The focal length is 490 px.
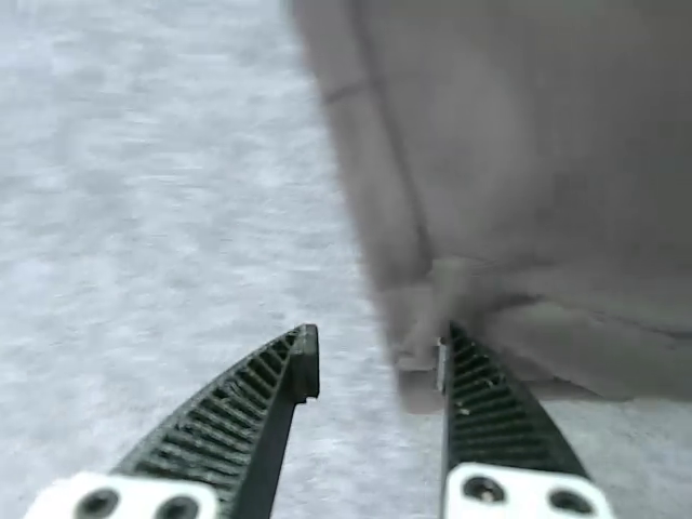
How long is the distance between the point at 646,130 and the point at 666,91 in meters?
0.011

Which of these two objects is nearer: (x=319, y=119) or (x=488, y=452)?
(x=488, y=452)

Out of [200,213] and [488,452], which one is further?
[200,213]

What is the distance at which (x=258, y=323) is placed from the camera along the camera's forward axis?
17.7 cm

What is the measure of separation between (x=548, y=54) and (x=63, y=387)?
214 mm

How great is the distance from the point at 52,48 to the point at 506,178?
163mm

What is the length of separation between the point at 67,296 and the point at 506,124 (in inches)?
6.78

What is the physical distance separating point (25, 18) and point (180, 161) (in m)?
0.077

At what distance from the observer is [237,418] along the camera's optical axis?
0.310 ft

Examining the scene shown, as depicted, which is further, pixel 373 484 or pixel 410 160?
pixel 373 484

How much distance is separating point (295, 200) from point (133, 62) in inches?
2.90

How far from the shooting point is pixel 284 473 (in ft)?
0.609

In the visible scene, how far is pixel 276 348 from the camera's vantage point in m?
0.121

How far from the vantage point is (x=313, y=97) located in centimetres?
15.7

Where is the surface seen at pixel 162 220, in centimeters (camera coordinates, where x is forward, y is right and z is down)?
(17.9, -6.2, -1.3)

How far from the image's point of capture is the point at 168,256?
0.181 metres

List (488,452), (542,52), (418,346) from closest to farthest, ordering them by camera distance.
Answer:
(488,452)
(542,52)
(418,346)

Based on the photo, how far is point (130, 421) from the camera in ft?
0.652

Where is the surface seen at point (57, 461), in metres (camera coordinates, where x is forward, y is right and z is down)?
(0.212, -0.119, 0.088)

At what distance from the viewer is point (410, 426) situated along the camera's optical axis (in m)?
0.170

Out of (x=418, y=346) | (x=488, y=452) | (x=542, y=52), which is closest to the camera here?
(x=488, y=452)

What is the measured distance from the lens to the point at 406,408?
169 millimetres

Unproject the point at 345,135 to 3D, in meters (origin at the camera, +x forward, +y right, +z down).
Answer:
(0.157, 0.003, -0.038)
